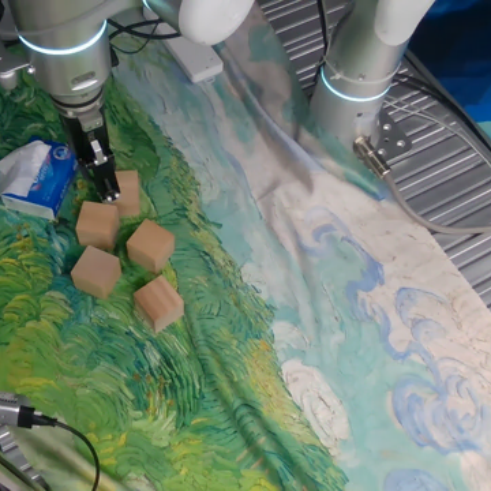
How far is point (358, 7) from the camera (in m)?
0.943
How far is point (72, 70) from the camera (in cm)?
70.8
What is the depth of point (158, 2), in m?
0.642
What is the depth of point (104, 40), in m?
0.719
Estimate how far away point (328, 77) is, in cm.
108.1
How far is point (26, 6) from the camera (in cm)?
63.0
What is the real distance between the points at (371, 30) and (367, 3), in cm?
4.8
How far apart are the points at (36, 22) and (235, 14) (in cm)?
20.5
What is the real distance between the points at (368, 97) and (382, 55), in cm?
9.9
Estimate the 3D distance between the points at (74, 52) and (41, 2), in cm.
7.8
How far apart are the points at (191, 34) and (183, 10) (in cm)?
2.9
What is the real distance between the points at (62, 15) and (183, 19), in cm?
12.4
